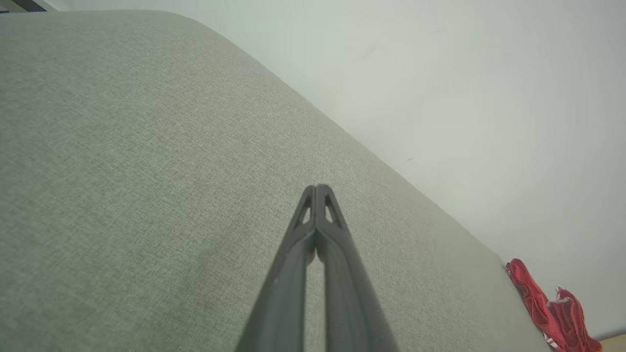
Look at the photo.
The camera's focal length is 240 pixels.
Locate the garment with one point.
551,313

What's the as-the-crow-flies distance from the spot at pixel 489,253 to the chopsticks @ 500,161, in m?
Not found

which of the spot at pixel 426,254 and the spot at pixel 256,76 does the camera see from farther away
The spot at pixel 256,76

